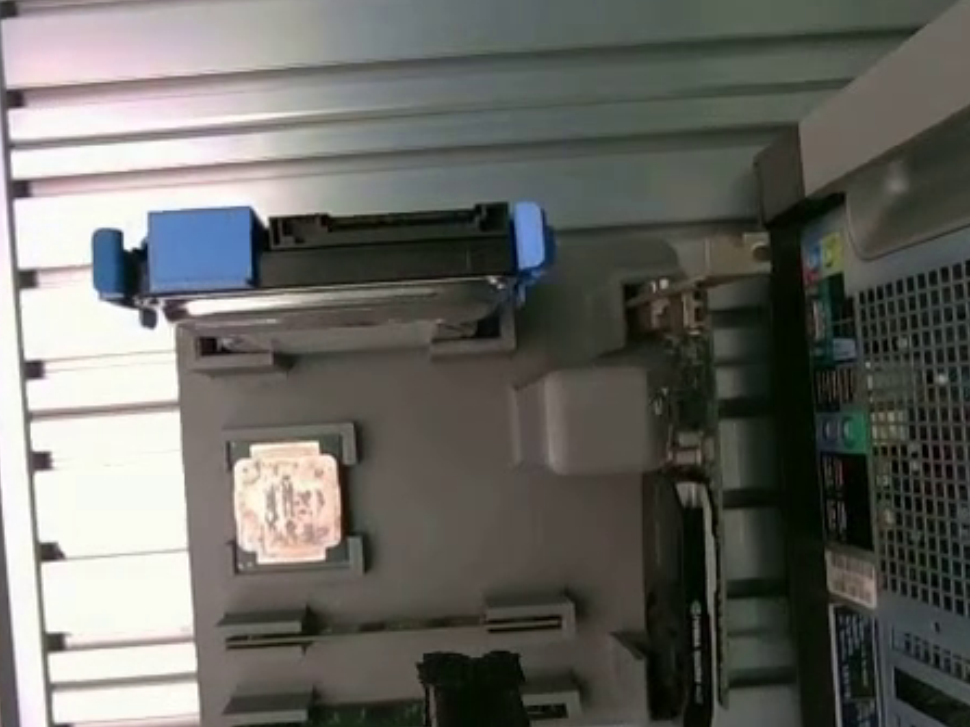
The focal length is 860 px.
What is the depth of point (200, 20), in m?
0.371
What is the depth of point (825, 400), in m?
0.346
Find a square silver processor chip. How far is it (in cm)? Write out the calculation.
Position in the image: (285, 480)
Edges: (284, 444), (291, 563)
Span in the image = √((291 − 284)² + (563 − 444)²) = 119 px
Actual span ≈ 4.9 cm
Depth = focal length × actual span ÷ span in the image = 860 × 4.9 ÷ 119 = 35.4 cm
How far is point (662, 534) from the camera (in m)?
0.310
